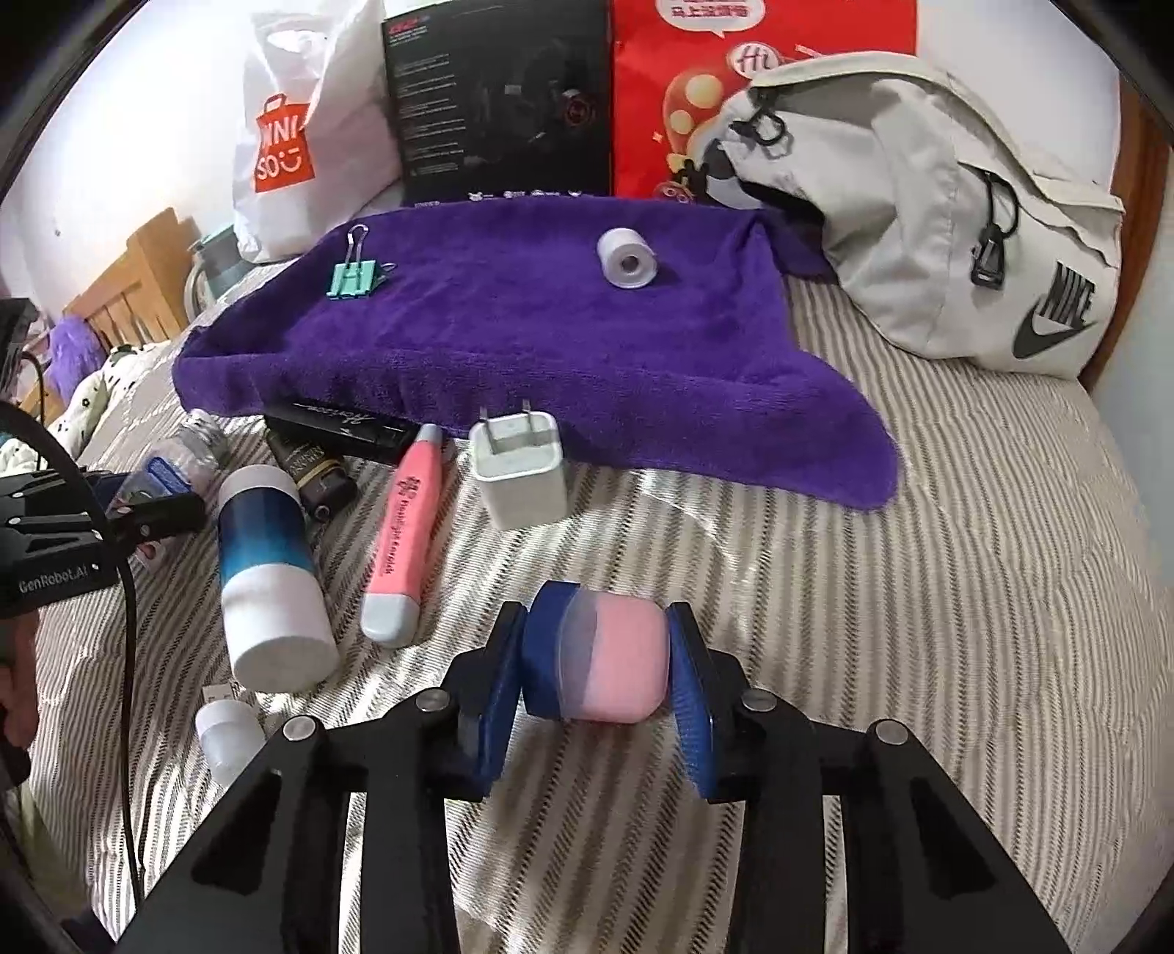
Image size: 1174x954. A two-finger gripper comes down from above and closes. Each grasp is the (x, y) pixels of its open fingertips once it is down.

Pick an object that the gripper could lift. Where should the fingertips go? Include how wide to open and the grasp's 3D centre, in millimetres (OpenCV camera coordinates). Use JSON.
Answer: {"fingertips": [[215, 636], [371, 536]], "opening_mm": 73, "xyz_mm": [-104, 30, 123]}

